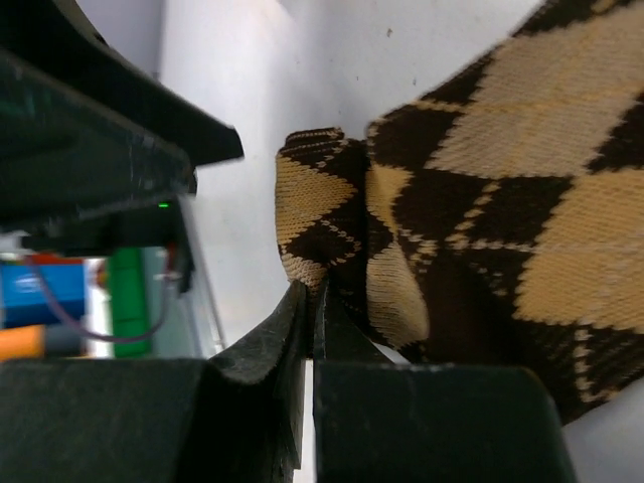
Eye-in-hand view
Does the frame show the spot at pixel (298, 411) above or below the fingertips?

below

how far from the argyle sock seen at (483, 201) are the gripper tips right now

2.9in

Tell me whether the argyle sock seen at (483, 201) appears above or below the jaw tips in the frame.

above

